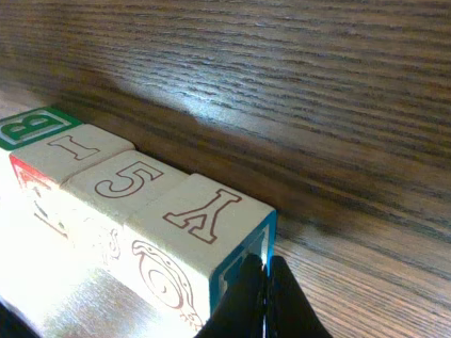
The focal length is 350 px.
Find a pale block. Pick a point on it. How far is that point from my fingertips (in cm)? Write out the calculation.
Where the fingertips would meet: at (261, 271), depth ≈ 9.5 cm
Pale block: at (112, 189), depth ≈ 10.6 cm
Forward = object depth - fingertip depth = 10.6 - 9.5 = 1.1 cm
Right of the fingertips ≈ -4.6 cm
Down from the fingertips ≈ -2.1 cm
Distance = √(forward² + right² + down²) = √(1.1² + (-4.6)² + (-2.1)²) = 5.2 cm
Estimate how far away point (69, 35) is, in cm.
12.6
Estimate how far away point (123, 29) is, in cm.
10.9
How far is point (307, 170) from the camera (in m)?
0.09
